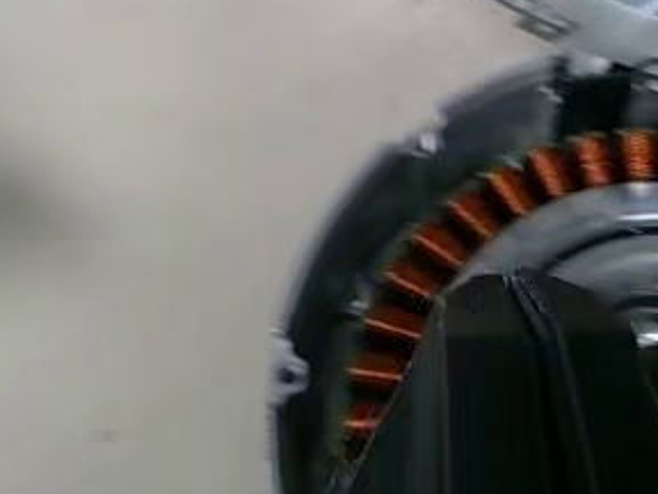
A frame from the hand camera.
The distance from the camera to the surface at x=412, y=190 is 11.9 centimetres.
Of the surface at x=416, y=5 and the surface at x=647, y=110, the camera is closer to the surface at x=647, y=110.
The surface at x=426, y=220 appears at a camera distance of 11.9 centimetres.
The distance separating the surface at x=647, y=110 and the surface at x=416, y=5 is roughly 5.4 centimetres.
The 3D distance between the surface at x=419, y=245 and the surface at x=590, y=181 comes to 2.5 centimetres.
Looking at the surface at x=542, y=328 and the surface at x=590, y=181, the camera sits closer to the surface at x=542, y=328.
